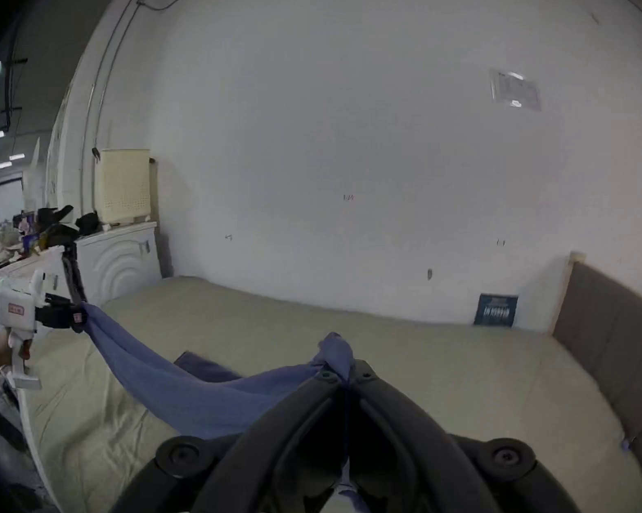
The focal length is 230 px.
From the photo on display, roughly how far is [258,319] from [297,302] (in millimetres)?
254

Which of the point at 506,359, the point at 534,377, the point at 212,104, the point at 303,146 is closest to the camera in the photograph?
the point at 534,377

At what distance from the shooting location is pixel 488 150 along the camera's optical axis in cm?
63.6

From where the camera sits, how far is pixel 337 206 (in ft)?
2.99

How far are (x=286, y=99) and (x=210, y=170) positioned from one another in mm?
558

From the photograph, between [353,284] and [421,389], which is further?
[353,284]

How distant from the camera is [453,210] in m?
0.74

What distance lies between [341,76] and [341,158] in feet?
1.22

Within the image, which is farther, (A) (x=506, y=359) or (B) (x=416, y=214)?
(B) (x=416, y=214)

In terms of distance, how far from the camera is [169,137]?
1.23m

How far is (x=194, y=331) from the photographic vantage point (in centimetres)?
74.7

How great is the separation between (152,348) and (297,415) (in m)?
0.82

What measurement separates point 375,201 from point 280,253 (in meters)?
0.48

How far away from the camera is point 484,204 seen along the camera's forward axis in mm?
689

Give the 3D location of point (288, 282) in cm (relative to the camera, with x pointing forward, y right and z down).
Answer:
(107.8, -15.3, 12.0)

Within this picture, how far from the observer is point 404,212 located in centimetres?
81.7

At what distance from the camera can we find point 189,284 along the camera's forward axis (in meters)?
1.20

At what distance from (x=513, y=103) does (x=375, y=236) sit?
792 millimetres

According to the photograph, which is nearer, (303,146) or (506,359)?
(506,359)

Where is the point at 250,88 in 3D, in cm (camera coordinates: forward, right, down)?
(94.2, -37.5, -83.2)

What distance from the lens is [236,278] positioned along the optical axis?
1.20 metres

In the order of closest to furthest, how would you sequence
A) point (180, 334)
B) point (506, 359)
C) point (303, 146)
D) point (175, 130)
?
point (506, 359) → point (180, 334) → point (303, 146) → point (175, 130)

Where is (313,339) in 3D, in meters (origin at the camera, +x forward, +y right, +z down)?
(0.741, -0.028, 0.275)
